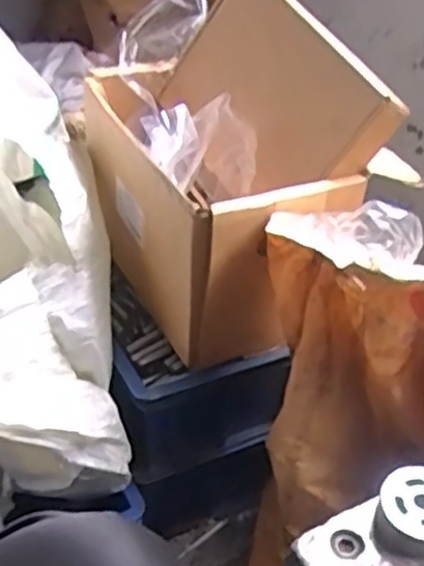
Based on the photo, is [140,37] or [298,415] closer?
[298,415]

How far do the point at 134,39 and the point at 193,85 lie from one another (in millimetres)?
101

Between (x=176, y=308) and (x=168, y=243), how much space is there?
0.069 metres

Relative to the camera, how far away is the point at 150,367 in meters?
0.779

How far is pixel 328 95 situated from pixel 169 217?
0.187 meters

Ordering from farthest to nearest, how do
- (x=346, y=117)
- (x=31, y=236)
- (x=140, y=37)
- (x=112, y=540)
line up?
(x=140, y=37)
(x=31, y=236)
(x=346, y=117)
(x=112, y=540)

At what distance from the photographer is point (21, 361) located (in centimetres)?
73.1

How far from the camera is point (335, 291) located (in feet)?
2.179

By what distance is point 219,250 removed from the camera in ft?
2.181

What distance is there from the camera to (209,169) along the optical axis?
0.787 meters

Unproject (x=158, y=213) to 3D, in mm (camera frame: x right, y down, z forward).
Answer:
(-51, -66, 707)

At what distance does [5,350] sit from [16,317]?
0.116 feet

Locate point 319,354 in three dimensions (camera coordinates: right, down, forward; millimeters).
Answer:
(103, 68, 681)

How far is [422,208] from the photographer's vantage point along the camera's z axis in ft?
4.211

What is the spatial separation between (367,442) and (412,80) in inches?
30.00

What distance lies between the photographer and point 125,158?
754mm

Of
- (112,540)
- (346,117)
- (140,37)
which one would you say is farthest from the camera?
(140,37)

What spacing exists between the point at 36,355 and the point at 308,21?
1.388 feet

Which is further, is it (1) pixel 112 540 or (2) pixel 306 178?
(2) pixel 306 178

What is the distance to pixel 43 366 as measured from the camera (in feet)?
2.431

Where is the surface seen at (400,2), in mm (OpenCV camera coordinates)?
(328, -484, 1273)

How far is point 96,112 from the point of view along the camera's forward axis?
799 mm
